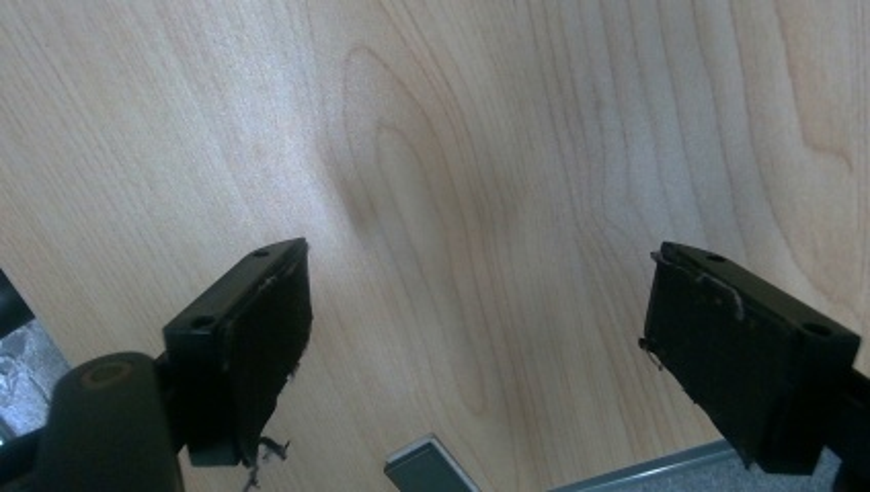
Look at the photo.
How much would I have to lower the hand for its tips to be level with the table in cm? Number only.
3

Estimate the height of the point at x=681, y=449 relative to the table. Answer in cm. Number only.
0

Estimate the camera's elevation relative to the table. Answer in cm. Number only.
13

